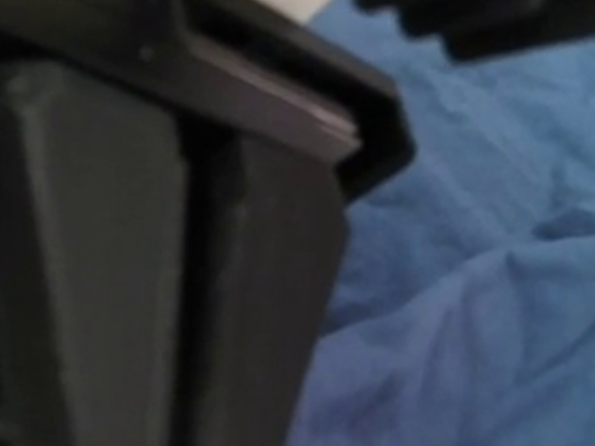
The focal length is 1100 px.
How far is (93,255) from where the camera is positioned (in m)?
0.103

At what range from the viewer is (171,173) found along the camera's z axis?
0.113 m

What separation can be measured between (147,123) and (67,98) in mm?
10

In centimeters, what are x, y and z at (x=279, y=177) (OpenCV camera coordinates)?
(-0.2, -0.5, 12.7)

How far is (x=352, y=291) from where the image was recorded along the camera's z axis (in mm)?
342

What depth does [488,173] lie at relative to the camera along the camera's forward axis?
1.274 ft

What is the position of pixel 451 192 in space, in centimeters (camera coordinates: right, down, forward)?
(5.3, -1.0, 37.7)

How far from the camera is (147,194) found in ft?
0.360

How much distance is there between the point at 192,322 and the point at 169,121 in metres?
0.022

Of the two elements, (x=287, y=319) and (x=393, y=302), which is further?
(x=393, y=302)

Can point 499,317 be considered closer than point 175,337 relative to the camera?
No

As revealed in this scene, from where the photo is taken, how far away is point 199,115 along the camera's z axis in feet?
0.395

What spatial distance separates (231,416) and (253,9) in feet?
0.185

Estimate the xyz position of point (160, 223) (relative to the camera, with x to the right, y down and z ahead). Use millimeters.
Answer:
(-14, 0, 110)

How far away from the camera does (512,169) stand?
39.2cm

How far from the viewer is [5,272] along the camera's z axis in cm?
10.3

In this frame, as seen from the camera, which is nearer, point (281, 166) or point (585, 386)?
point (281, 166)

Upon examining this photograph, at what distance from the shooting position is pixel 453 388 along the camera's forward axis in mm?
321

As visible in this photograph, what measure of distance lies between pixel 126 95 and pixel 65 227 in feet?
0.056

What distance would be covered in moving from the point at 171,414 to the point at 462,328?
0.214 m

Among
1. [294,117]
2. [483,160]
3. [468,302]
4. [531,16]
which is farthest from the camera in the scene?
[483,160]

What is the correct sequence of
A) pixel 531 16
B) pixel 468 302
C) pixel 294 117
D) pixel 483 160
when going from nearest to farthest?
pixel 531 16, pixel 294 117, pixel 468 302, pixel 483 160
